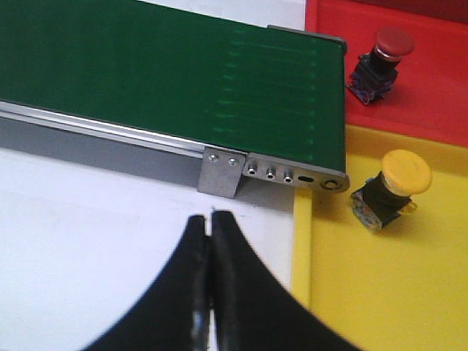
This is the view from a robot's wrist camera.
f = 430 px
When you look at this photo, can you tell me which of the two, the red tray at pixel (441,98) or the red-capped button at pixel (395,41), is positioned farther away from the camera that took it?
The red tray
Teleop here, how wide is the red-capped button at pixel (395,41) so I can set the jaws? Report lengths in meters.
0.035 meters
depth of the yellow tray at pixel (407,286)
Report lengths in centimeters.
35.3 centimeters
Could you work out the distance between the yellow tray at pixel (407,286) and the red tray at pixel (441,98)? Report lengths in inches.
8.9 inches
